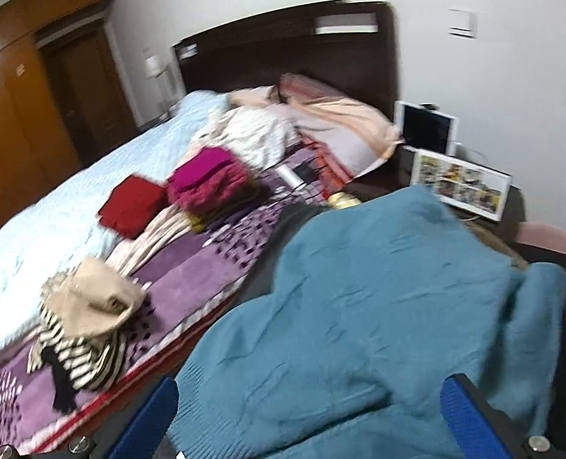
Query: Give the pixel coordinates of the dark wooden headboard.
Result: (283, 54)
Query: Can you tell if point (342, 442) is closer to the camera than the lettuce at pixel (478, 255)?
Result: Not found
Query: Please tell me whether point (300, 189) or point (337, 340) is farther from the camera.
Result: point (300, 189)
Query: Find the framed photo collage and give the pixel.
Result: (461, 184)
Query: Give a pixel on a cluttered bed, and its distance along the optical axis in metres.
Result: (191, 274), 0.902 meters
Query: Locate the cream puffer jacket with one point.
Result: Not in this picture
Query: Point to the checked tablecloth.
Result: Not in the image
